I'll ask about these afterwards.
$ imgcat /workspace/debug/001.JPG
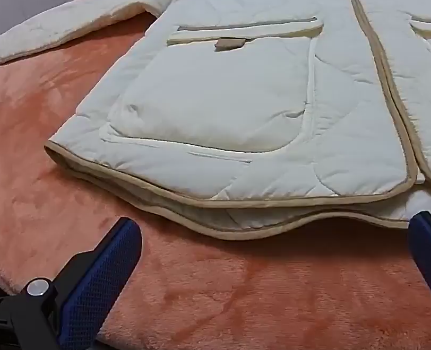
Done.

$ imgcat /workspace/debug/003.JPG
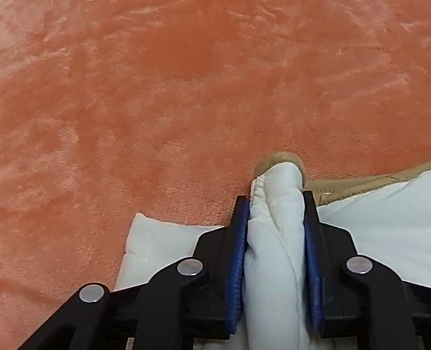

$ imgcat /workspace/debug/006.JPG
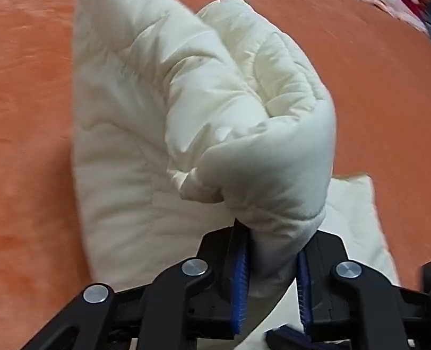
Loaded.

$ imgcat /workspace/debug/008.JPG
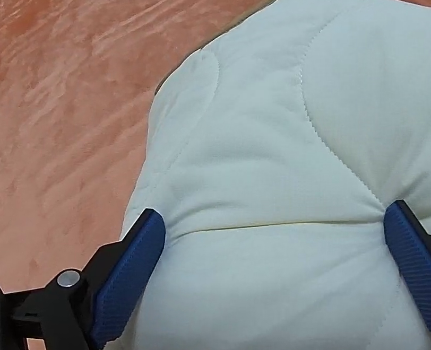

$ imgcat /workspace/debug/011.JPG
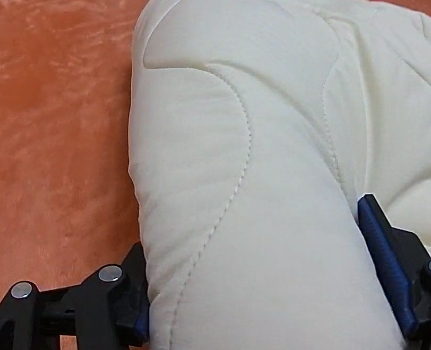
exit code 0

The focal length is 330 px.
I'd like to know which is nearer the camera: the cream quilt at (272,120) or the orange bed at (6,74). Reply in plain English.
The cream quilt, I think.

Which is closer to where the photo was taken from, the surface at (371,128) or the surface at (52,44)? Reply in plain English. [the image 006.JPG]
The closer one is the surface at (52,44).

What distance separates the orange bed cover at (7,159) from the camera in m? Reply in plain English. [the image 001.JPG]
Maybe 0.266 m.

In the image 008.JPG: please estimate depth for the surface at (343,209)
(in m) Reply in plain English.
Somewhere near 0.106 m.

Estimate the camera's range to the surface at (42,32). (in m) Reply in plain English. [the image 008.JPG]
It's 0.278 m away.

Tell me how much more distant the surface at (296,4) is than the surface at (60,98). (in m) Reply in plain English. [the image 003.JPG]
The surface at (296,4) is farther by 0.033 m.

